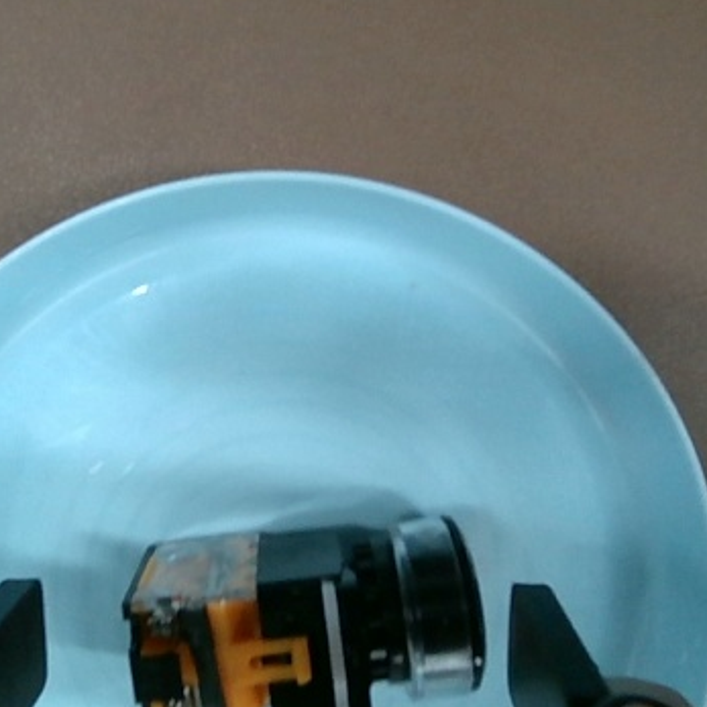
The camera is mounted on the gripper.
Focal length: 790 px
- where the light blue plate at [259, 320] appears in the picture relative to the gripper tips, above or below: above
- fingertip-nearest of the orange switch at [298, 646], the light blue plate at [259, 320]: orange switch
